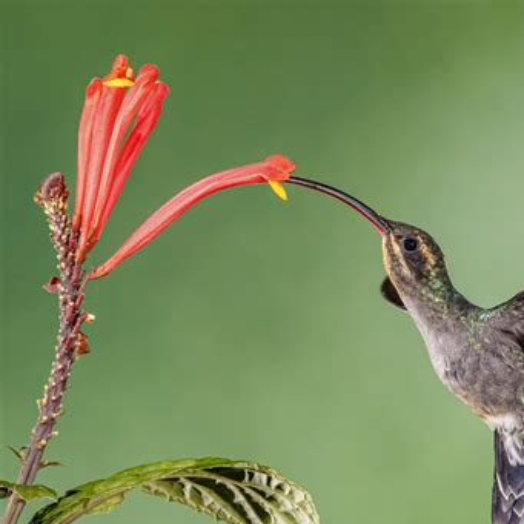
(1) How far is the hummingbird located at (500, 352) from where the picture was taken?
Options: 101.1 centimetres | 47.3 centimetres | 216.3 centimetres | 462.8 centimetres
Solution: 47.3 centimetres
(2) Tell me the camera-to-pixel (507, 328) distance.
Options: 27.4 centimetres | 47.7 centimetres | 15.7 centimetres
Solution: 47.7 centimetres
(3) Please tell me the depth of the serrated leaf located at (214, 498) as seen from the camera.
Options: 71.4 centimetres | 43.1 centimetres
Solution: 43.1 centimetres
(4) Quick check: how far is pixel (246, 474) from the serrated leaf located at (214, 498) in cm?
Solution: 1.2 centimetres
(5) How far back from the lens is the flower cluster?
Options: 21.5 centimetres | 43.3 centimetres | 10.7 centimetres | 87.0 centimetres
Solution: 43.3 centimetres
